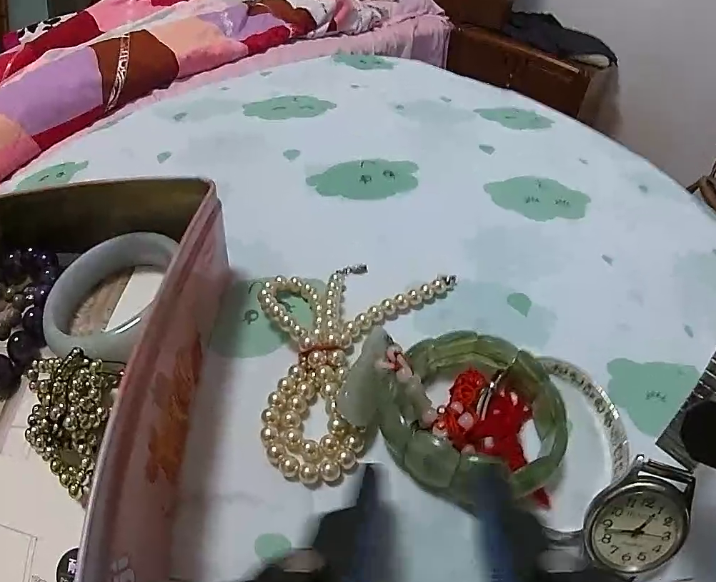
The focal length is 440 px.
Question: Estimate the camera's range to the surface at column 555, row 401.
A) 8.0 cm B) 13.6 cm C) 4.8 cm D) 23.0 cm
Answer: B

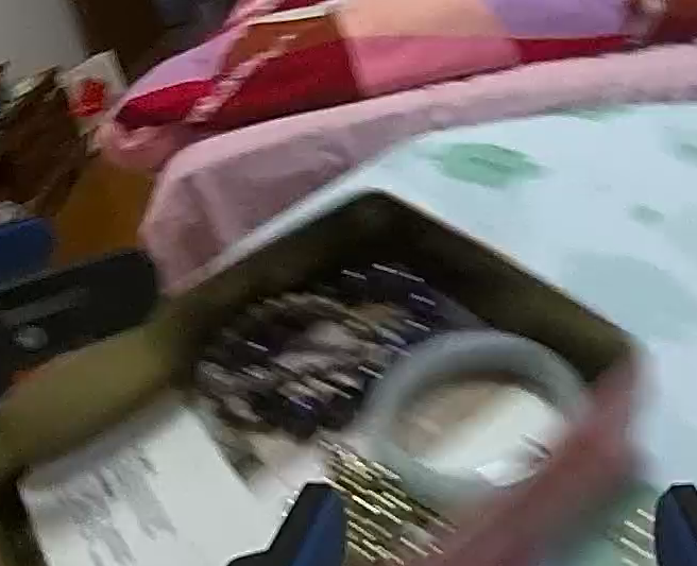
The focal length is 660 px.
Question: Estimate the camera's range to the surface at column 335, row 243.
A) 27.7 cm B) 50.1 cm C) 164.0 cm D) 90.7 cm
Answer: A

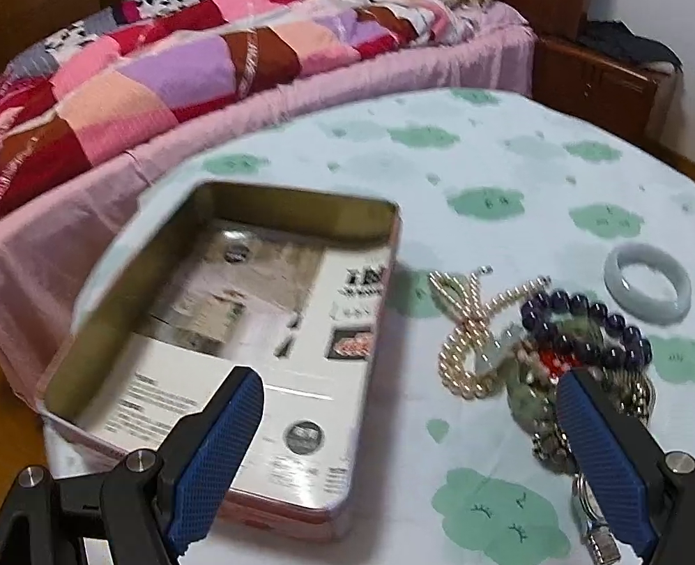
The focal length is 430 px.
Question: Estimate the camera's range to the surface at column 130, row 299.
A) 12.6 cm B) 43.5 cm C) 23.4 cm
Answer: C

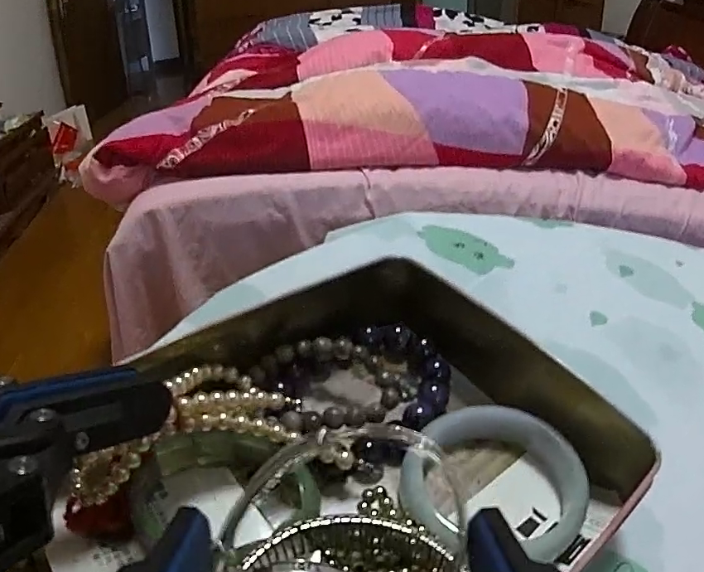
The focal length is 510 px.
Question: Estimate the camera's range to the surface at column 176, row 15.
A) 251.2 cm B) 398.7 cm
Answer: B

